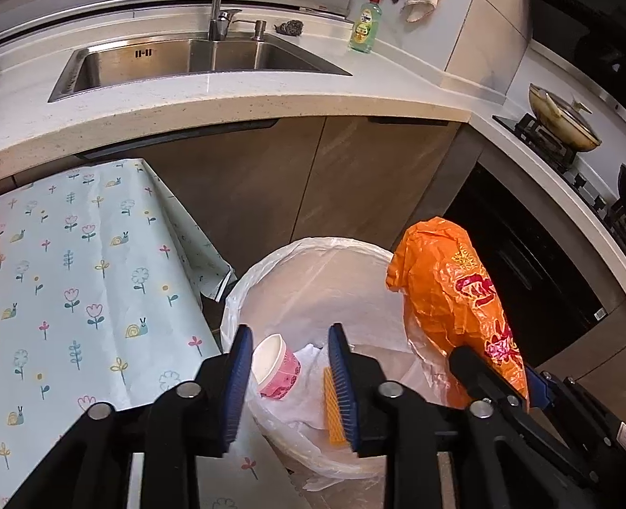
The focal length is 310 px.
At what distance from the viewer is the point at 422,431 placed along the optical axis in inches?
2.53

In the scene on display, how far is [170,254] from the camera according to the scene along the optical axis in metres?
0.257

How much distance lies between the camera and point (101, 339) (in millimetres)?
185

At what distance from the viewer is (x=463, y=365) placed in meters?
0.137

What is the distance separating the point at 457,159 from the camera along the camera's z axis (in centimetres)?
81.6

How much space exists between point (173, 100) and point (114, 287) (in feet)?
0.810

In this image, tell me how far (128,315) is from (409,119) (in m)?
0.638

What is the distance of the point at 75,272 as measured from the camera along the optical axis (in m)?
0.212

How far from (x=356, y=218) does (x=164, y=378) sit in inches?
27.84

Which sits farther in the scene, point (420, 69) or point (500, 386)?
point (420, 69)

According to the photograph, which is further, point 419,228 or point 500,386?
point 419,228

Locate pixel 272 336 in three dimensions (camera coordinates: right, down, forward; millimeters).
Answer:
(-56, 117, 422)

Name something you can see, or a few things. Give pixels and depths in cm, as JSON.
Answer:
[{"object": "table", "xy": [100, 278], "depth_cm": 21.7}]

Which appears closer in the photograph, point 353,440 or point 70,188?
point 353,440

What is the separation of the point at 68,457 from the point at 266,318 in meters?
0.332

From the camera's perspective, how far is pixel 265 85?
40.7cm

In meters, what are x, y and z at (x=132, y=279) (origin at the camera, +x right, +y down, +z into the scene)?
(-0.152, 0.022, 0.226)

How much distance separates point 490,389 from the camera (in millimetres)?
115
